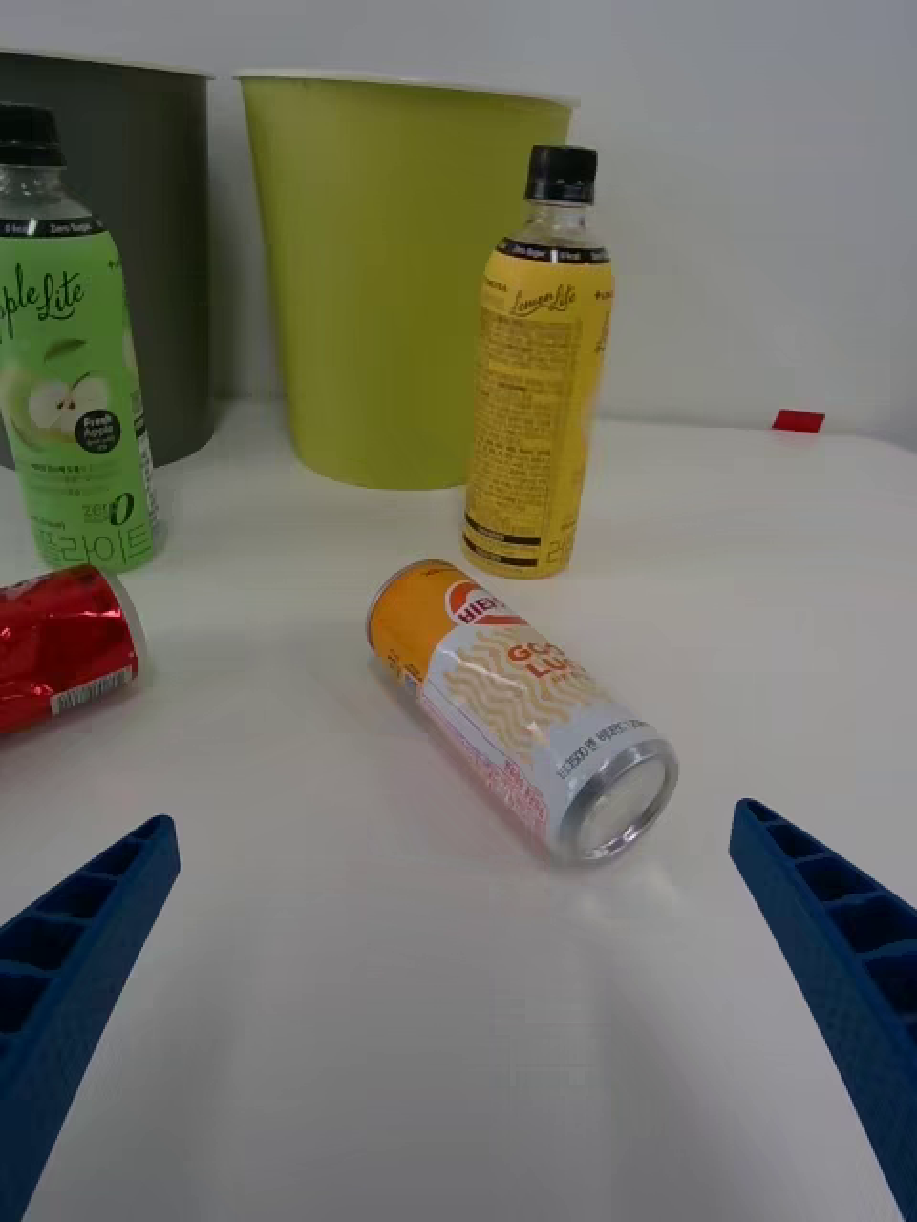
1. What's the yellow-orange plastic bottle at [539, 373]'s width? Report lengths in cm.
Looks like 6.1 cm.
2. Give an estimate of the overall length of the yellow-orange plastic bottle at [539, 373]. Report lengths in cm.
Roughly 20.6 cm at its longest.
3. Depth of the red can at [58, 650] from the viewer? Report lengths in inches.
I'd estimate 11.0 in.
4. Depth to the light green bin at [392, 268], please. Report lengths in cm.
That's 42.8 cm.
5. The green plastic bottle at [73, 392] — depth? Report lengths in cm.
The depth is 33.8 cm.
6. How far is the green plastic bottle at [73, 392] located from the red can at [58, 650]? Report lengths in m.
Around 0.131 m.
